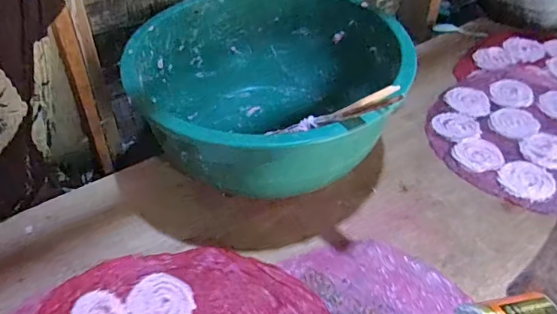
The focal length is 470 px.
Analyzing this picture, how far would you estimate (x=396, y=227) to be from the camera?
72.2 centimetres

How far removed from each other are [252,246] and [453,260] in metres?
0.277

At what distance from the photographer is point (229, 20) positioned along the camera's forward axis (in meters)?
0.910

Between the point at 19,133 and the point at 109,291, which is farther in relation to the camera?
the point at 19,133

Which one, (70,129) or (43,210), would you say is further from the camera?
(70,129)

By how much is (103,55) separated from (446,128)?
2.104 ft

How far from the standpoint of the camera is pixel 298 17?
90.8cm

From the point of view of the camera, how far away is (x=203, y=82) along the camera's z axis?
0.915 m

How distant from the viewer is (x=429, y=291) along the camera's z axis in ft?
2.105

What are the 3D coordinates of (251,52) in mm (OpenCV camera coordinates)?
(-57, -215, 955)

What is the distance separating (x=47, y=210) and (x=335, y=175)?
0.446 m

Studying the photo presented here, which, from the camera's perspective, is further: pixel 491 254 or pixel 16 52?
pixel 491 254

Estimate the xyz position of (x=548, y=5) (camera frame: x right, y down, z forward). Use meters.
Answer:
(0.572, -0.325, 1.033)

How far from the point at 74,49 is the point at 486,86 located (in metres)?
0.765

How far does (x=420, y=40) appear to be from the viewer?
1253 millimetres

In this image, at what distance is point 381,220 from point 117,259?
384 millimetres

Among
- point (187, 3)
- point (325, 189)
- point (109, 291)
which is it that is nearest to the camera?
point (109, 291)

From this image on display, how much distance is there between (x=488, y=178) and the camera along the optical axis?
2.597 feet

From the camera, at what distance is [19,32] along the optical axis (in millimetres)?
604

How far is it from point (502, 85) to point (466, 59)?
4.10 inches

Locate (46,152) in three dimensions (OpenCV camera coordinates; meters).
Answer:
(-0.361, -0.007, 0.713)

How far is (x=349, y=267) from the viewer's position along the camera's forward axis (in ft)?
2.185

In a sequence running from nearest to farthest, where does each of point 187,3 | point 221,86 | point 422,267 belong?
point 422,267
point 187,3
point 221,86
